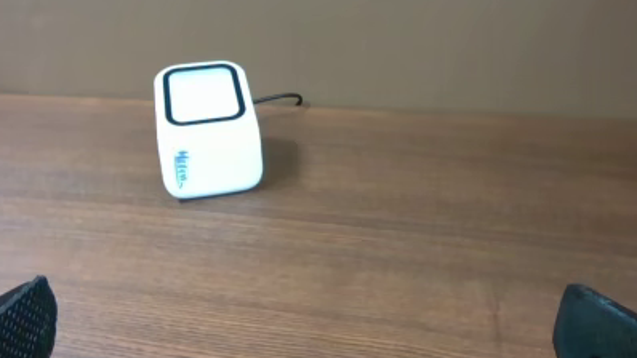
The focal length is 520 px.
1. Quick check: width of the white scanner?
3.5 inches
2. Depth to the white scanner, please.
18.2 inches
